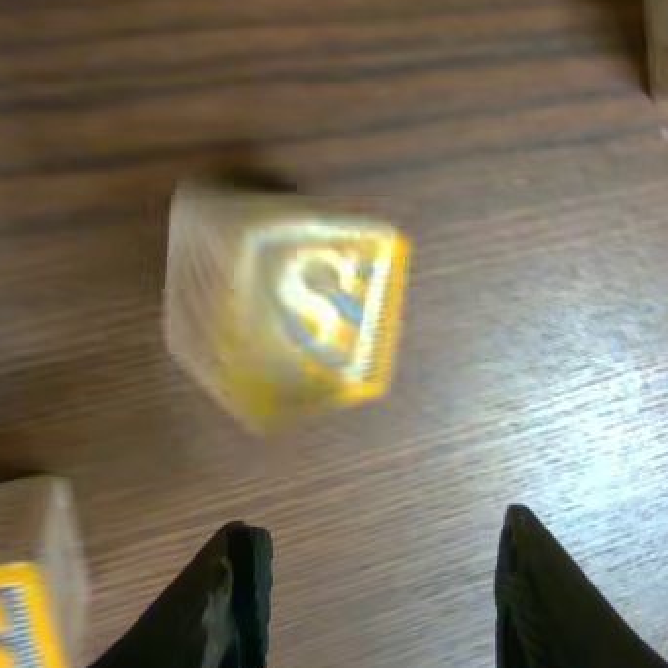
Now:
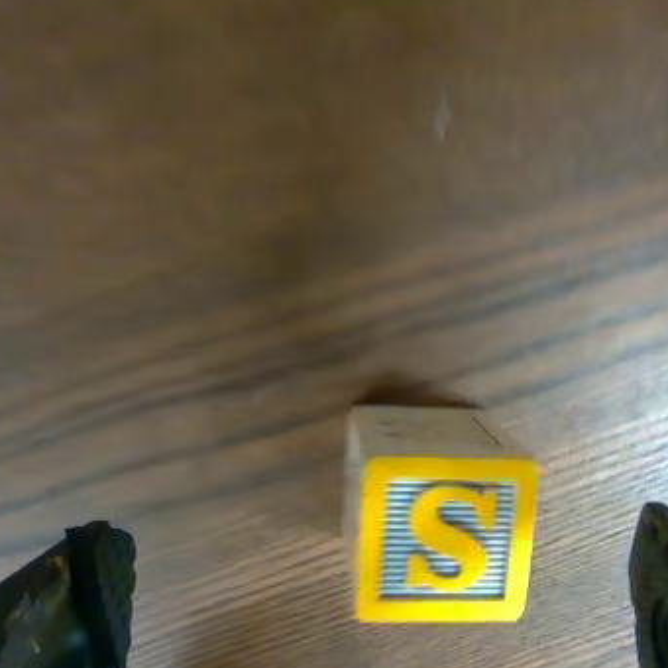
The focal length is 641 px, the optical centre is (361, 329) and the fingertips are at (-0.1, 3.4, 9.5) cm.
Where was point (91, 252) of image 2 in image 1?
out of view
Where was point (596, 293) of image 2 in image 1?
[458, 79]
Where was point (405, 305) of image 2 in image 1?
[264, 47]
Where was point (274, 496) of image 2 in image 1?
[90, 242]
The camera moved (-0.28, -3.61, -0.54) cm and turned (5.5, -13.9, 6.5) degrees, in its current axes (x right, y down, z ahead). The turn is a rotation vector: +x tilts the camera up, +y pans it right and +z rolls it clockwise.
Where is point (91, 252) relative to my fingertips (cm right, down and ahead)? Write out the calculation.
Match in image 1: out of view, so can't triangulate
Estimated depth ≈ 12.8 cm
Right of the camera = (x - centre x) · depth / focal length = (91 - 361) · 12.8 / 641 = -5.4 cm
Down from the camera = (y - centre y) · depth / focal length = (252 - 329) · 12.8 / 641 = -1.5 cm
From the fingertips = (right, down, depth) - fingertips = (-5.4, -1.5, 12.8) - (-0.1, 3.4, 9.5) = (-5.3, -4.9, 3.3) cm
Would closing now pinch that exact spot? no
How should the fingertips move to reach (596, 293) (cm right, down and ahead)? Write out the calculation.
Match in image 1: (458, 79)
Lens distortion: small
Without the rotation = (458, 79) rotated by (-5.5, 13.9, -6.5) degrees = (593, 116)
Shift in y = 116 - 293 = -177 px
Pixels from centre = 116 - 329 = -213 px
Depth = (focal length · move down - pixels from centre · move ahead) / shift = (641 · (-3.61) - (-213) · (-0.54)) / (-177) = (-2314.01 - 115.02) / (-177) = -2429.03 / (-177) = 13.7 cm
Right of the camera = (x - centre x) · depth / focal length = (596 - 361) · 13.7 / 641 = 5.0 cm
Down from the camera = (y - centre y) · depth / focal length = (293 - 329) · 13.7 / 641 = -0.8 cm
From the fingertips = (right, down, depth) - fingertips = (5.0, -0.8, 13.7) - (-0.1, 3.4, 9.5) = (5.1, -4.2, 4.2) cm
Would closing now pinch that exact spot? no
